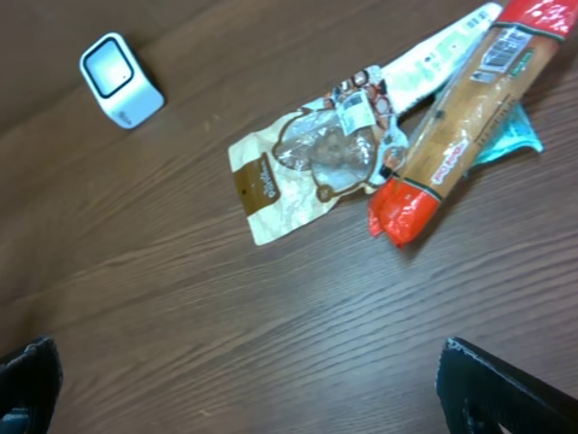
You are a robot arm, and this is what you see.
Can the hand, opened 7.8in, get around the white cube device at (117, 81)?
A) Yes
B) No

A

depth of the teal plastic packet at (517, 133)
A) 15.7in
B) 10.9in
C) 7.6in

A

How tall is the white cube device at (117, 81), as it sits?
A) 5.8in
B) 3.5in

B

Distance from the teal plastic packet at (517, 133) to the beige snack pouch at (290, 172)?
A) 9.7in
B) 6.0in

A

